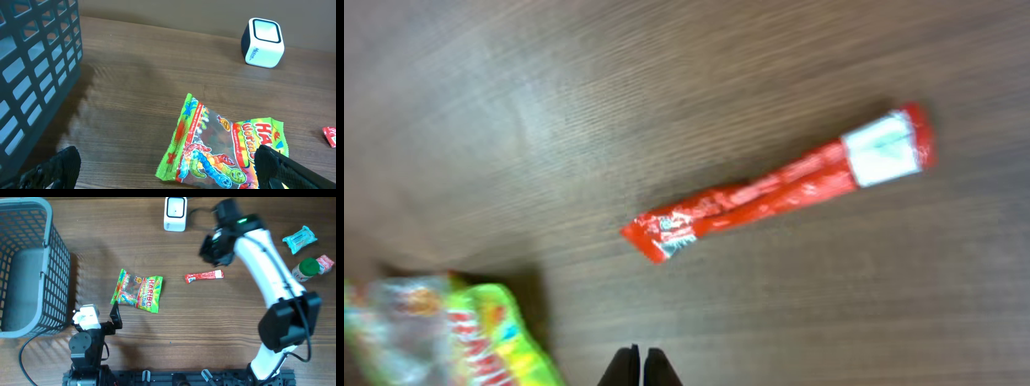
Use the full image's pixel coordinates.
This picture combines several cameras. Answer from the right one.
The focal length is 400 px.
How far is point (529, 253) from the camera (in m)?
0.278
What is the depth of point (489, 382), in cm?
29.1
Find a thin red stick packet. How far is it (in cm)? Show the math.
Pixel: (779, 194)
Edge pixels: (639, 250), (932, 129)
Size in pixels = sqrt((932 - 639)^2 + (250 - 129)^2) = 317 px
True size ≈ 16.0 cm
Distance from the camera = focal length * true size / size in pixels = 400 * 16.0 / 317 = 20.2 cm
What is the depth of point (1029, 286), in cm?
19.1
